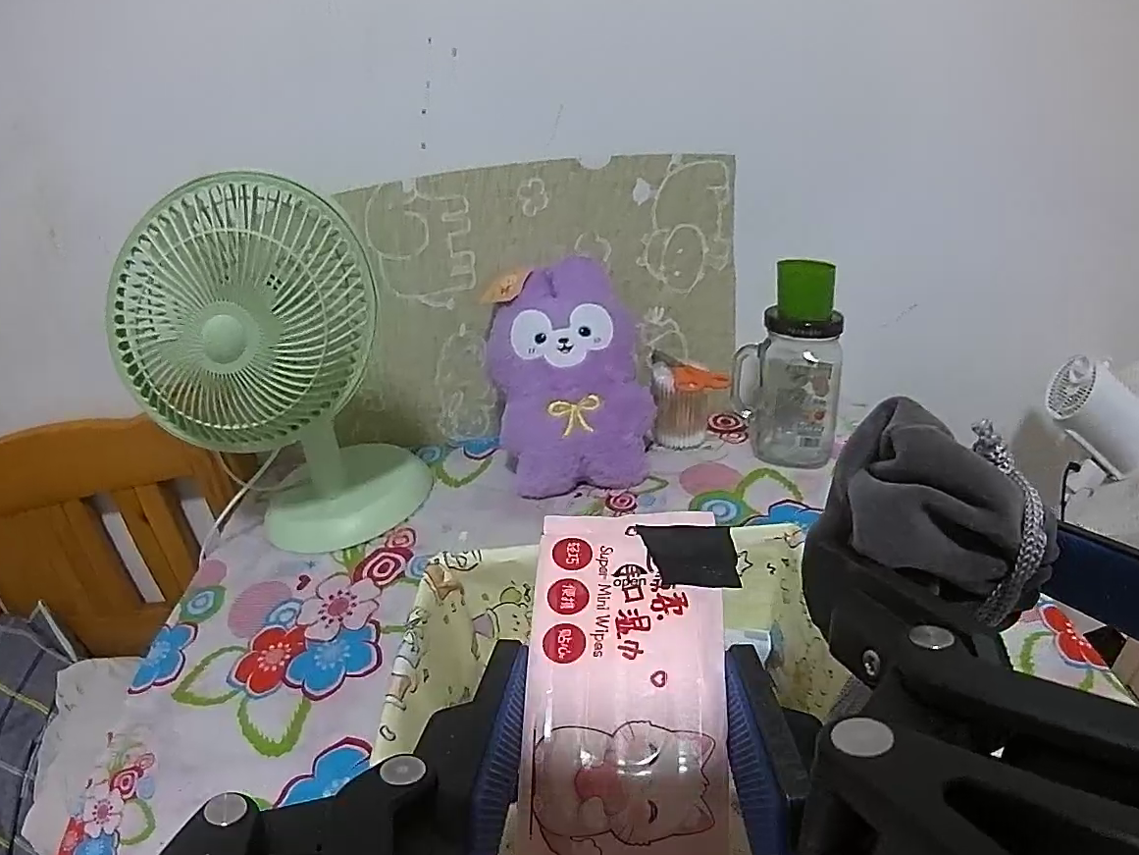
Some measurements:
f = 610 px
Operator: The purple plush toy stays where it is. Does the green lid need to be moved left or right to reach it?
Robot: left
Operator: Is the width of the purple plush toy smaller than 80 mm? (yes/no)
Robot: No.
